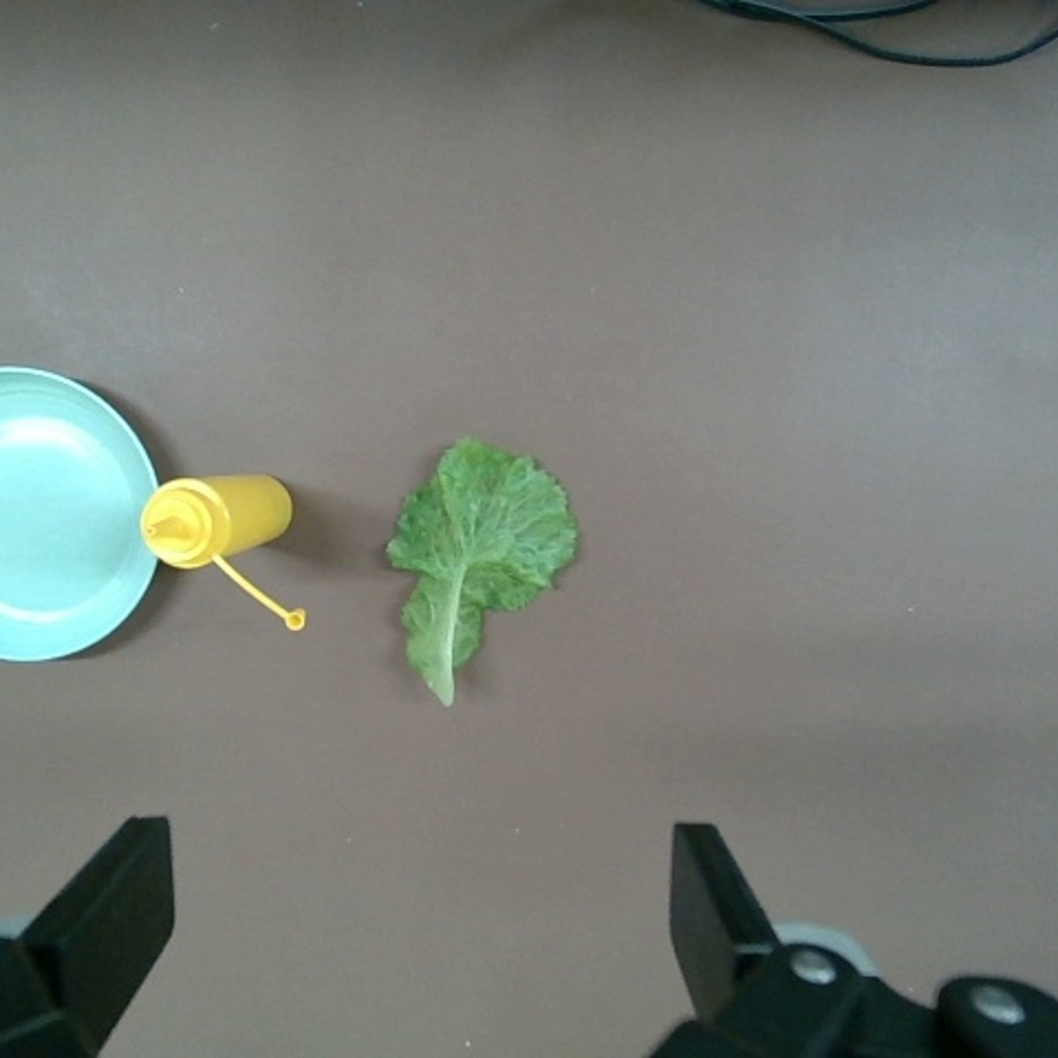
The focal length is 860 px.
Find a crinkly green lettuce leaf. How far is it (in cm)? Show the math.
Location: (474, 545)
Opposite edges: (406, 629), (540, 468)
Apparent size = √((540 − 406)² + (629 − 468)²) = 209 px
Actual size ≈ 14.1 cm
Distance = focal length × actual size ÷ apparent size = 860 × 14.1 ÷ 209 = 58.0 cm
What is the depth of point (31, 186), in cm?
57.3
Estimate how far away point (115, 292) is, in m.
0.579
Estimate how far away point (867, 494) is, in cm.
57.9
